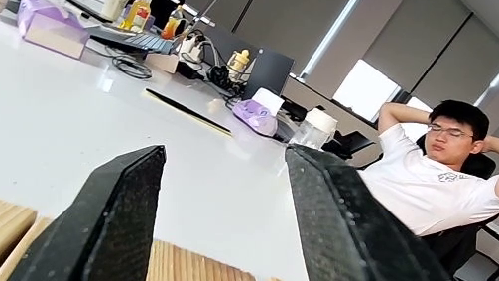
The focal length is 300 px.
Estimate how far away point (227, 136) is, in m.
0.685
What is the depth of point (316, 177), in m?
0.075
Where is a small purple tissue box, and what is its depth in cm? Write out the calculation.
Pixel: (43, 25)
Opposite edges: (44, 47), (58, 9)
Size in the image = √((58 − 44)² + (47 − 9)²) = 40 px
True size ≈ 7.1 cm
Distance from the camera = focal length × true size / size in the image = 300 × 7.1 / 40 = 53.2 cm
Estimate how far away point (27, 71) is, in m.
0.417
